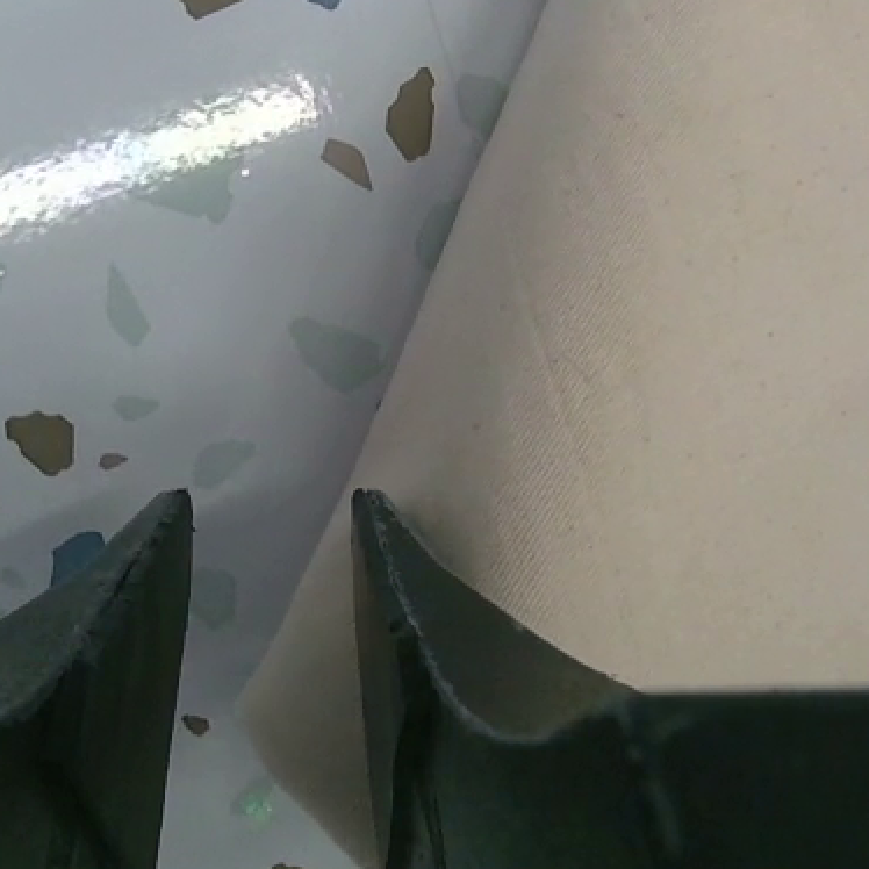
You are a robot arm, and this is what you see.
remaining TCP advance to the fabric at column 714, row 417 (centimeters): 0.7
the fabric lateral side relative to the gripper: right
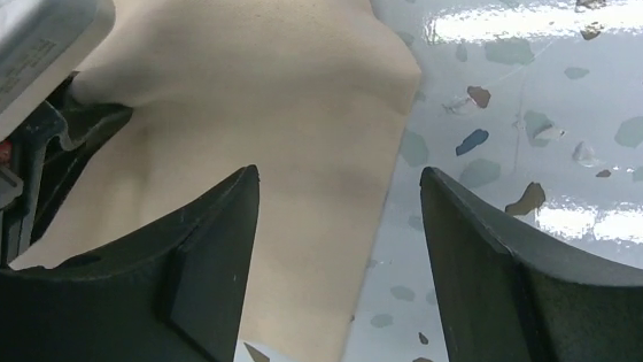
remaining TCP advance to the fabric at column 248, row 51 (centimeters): 6.1
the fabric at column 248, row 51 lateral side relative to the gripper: left
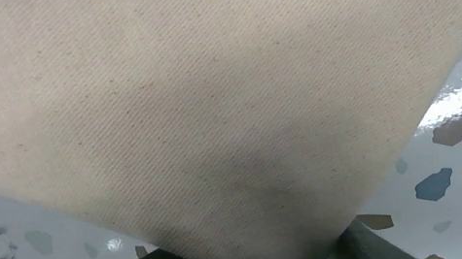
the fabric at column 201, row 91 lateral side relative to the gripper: left
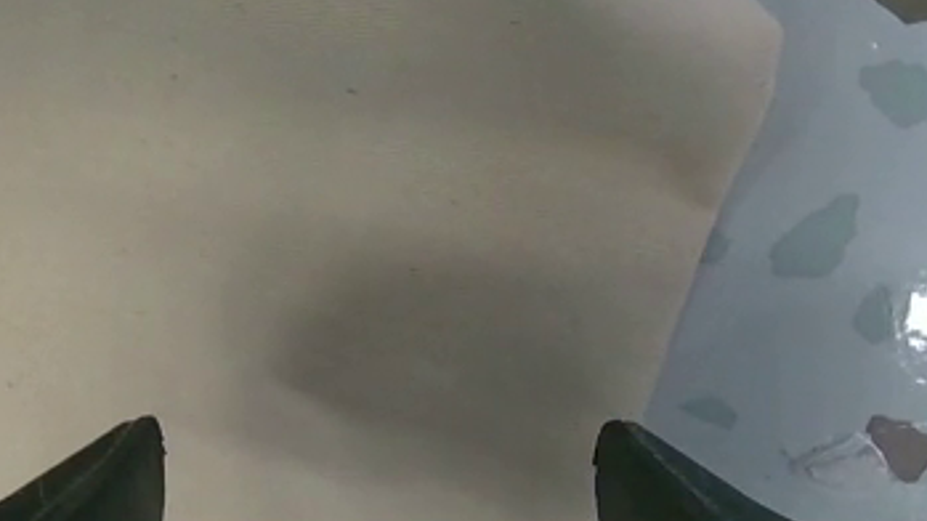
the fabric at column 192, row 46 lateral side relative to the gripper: left
